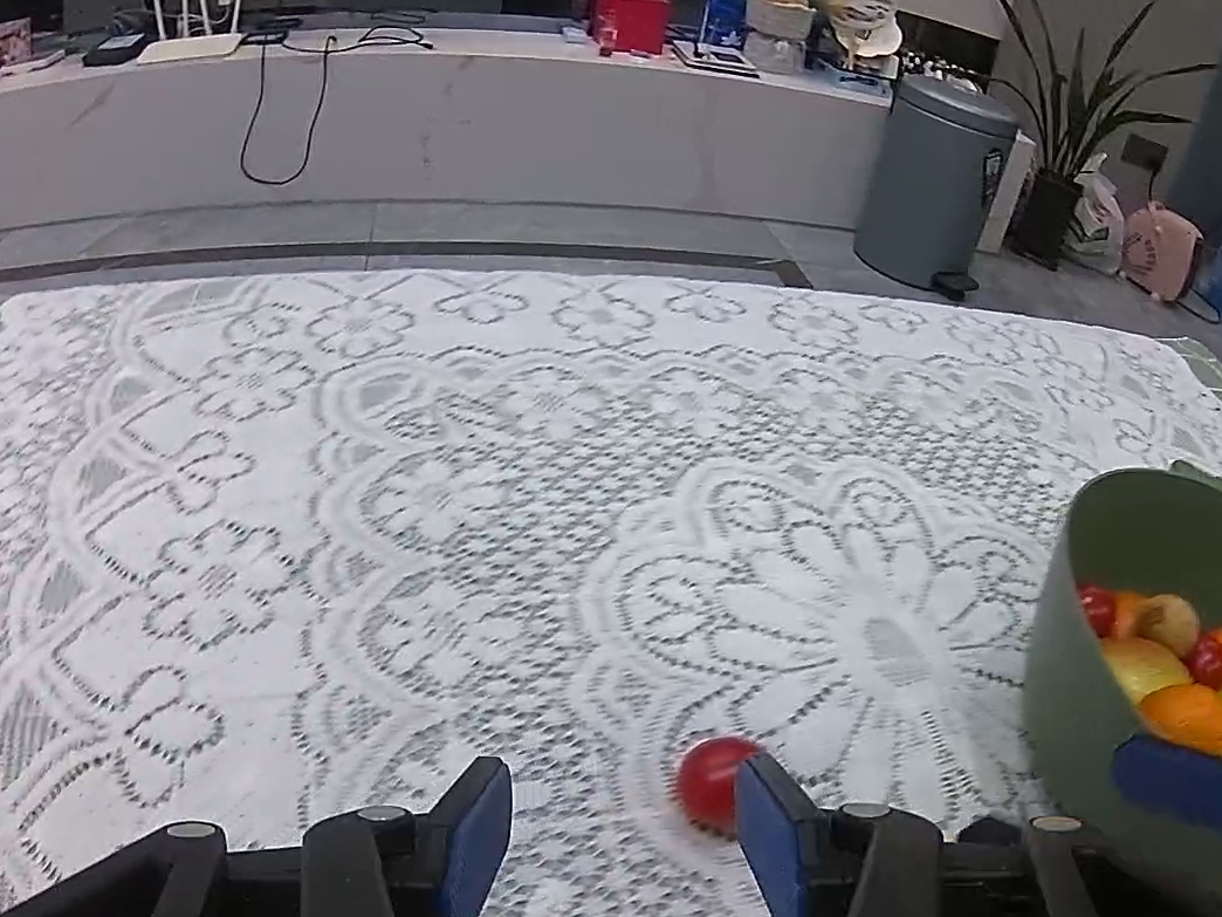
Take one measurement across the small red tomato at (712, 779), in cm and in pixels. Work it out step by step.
Actual size ≈ 2.9 cm
Endpoints: (698, 822), (727, 736)
Size in pixels = √((727 − 698)² + (822 − 736)²) = 91 px
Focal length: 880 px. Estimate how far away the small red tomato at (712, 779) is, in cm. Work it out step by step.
Depth = focal length × actual size ÷ size in pixels = 880 × 2.9 ÷ 91 = 28.0 cm
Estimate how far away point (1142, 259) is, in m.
1.95
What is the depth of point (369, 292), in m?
0.49
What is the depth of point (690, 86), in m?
1.51
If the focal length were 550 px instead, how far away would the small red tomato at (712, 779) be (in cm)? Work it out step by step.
Depth = focal length × actual size ÷ size in pixels = 550 × 2.9 ÷ 91 = 17.5 cm
